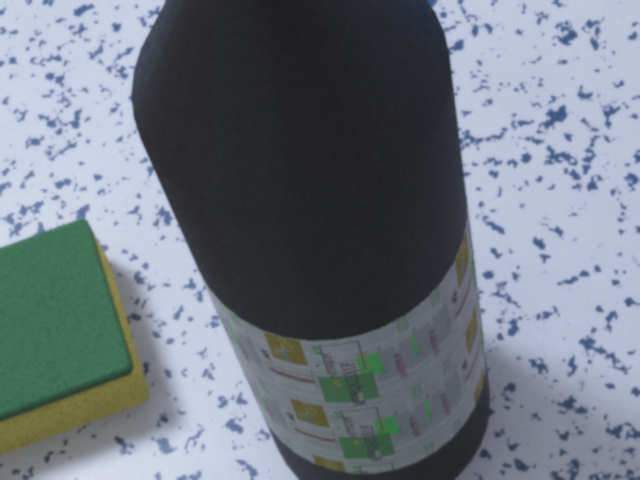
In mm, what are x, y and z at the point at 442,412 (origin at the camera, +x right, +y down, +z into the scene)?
(43, 60, 571)

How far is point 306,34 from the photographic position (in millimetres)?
400

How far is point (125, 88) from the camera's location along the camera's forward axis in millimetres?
739

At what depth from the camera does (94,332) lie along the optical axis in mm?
643

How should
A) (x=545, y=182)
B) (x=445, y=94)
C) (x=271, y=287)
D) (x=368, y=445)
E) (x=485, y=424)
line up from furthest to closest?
(x=545, y=182)
(x=485, y=424)
(x=368, y=445)
(x=271, y=287)
(x=445, y=94)

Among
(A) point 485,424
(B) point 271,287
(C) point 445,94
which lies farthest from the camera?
(A) point 485,424

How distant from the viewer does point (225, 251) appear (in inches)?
17.96

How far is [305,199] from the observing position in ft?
1.389

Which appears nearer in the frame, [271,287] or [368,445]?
[271,287]

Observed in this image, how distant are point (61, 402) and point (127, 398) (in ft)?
0.092

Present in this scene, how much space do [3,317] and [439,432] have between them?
7.31 inches

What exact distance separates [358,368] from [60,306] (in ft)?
0.590

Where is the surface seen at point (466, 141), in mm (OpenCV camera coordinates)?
(63, -42, 701)

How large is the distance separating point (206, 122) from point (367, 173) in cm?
4.4

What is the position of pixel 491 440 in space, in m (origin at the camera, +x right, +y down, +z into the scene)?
(0.067, 0.078, 0.636)

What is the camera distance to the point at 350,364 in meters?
0.510

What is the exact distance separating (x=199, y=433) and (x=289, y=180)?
255 mm

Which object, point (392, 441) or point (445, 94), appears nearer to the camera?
point (445, 94)

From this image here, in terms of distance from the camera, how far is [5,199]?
0.720 metres

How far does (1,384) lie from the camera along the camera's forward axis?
63.8 centimetres

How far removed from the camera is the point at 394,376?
20.68 inches

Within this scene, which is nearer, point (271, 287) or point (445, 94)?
point (445, 94)
